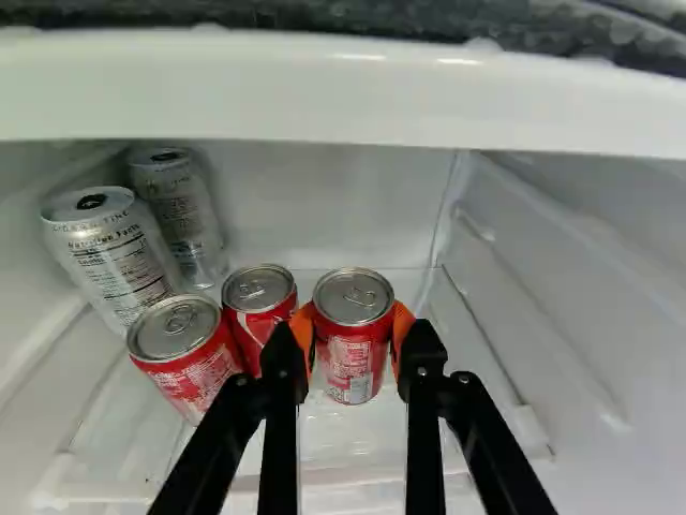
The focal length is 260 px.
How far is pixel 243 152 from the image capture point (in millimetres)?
295

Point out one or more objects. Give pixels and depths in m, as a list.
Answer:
- red soda can [354,341]: 0.162 m

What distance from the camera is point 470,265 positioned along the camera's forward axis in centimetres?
32.5

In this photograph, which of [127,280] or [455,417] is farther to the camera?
[127,280]

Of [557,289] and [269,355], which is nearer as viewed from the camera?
[269,355]

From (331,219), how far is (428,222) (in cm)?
14.4

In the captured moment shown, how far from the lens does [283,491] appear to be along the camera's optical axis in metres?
0.08

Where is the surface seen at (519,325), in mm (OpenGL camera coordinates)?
(160, -55, -244)

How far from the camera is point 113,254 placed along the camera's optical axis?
0.17 m

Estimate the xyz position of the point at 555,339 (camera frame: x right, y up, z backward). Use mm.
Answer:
(165, -58, -205)

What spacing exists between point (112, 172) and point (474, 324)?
1.359ft

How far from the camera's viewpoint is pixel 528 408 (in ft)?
0.75

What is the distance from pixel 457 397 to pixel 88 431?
0.29 meters

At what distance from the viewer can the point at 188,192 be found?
0.835 feet

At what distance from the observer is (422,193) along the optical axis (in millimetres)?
354

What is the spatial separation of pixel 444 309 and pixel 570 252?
20.9cm

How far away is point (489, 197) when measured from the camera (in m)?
0.29

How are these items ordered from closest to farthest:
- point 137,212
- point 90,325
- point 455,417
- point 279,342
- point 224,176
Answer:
point 455,417 < point 279,342 < point 137,212 < point 90,325 < point 224,176
